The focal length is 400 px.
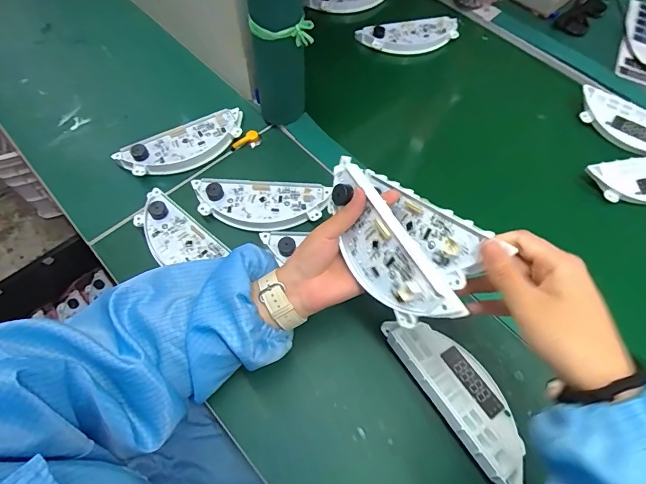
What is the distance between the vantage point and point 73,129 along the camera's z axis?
0.589m

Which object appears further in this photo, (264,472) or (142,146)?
(142,146)

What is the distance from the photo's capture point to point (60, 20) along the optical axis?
1.023m

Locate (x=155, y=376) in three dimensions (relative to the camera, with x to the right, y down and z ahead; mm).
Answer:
(-152, 122, 364)

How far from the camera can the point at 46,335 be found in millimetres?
358

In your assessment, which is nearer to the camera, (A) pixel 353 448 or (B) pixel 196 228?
(A) pixel 353 448

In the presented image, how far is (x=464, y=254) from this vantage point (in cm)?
31.2

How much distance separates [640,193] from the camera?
21.18 inches

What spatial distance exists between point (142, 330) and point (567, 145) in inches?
26.74

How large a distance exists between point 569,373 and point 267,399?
28.2 cm

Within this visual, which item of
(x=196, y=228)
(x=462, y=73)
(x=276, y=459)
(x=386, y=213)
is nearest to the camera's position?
(x=386, y=213)

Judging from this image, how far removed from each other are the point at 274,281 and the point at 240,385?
0.401 ft

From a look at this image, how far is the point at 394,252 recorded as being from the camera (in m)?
0.342

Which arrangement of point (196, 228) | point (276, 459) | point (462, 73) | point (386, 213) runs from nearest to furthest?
point (386, 213) → point (276, 459) → point (196, 228) → point (462, 73)

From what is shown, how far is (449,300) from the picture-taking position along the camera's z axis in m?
0.305

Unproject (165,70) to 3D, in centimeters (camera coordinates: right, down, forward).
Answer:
(-41.3, -45.2, 105.4)

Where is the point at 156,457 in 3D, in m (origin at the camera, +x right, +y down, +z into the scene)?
(-0.226, 0.292, 0.542)

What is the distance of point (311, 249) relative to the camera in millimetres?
374

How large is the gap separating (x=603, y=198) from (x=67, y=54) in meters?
1.358

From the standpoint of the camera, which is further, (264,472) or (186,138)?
(186,138)

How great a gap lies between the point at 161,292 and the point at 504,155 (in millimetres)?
686

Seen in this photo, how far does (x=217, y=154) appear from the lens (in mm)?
561

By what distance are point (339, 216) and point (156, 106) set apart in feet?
3.336
